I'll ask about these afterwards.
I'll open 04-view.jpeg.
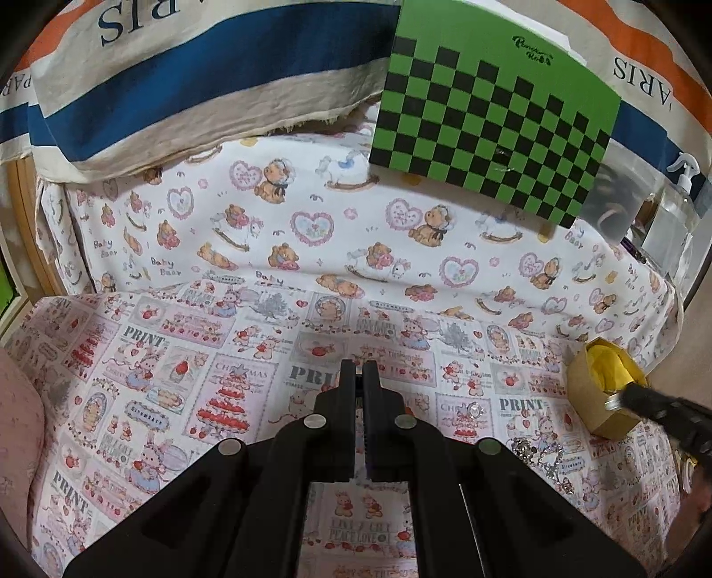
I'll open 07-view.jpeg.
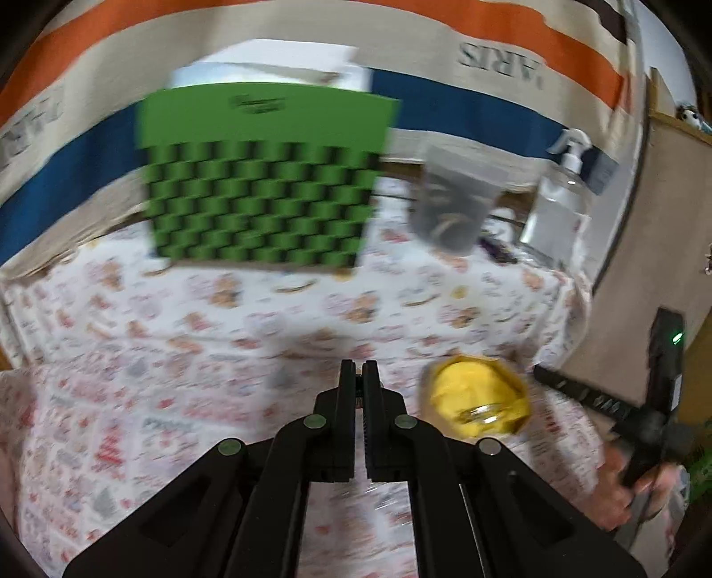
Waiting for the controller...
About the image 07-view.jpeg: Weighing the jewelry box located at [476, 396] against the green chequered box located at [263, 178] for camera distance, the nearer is the green chequered box.
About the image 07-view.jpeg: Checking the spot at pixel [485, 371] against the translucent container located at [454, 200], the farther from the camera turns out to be the spot at pixel [485, 371].
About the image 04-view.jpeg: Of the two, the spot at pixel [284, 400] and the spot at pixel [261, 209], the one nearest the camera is the spot at pixel [284, 400].
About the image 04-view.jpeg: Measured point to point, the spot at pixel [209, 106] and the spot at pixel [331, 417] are 22.2 cm apart.
